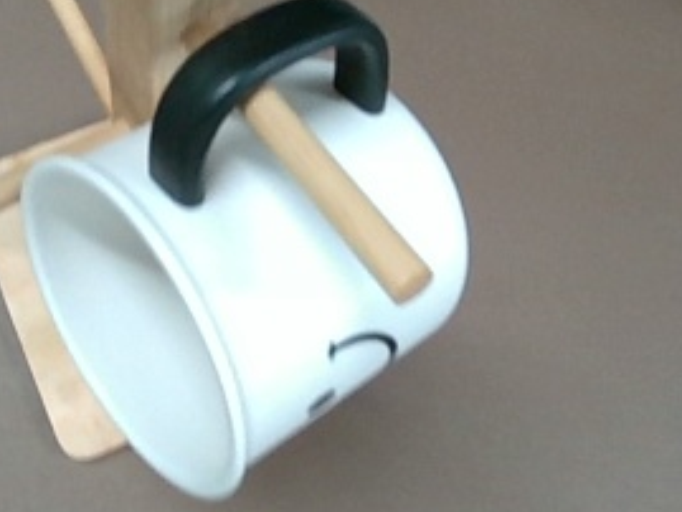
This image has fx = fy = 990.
Camera-to-surface at (x=224, y=24) range? Give it in cm. Digits only.
Answer:
22.3
What's the camera depth reading for the surface at (x=406, y=340)? Give it in cm. Digits only.
Answer:
26.0
distance camera the surface at (x=21, y=247)
Give it in cm. Digits only.
Answer:
49.5
Find the distance between the surface at (x=178, y=384) and the camera. Give it in cm. Digits only.
Answer:
27.3
